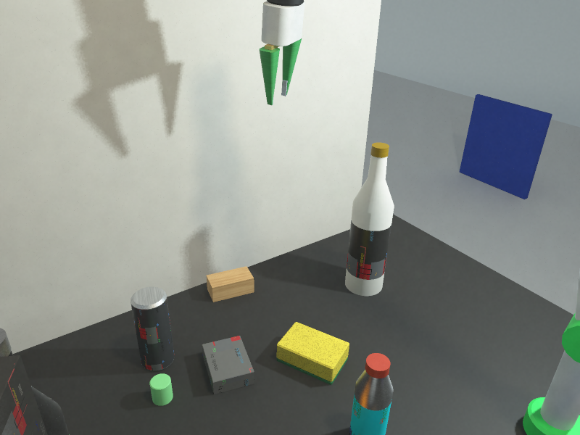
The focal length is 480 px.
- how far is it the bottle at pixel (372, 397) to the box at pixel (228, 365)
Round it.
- 25cm.
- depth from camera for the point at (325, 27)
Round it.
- 105cm.
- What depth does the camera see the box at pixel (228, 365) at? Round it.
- 75cm.
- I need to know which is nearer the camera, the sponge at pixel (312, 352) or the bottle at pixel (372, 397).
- The bottle.
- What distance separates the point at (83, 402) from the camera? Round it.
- 72cm.
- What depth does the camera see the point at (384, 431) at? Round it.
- 64cm.
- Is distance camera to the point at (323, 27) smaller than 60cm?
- No.
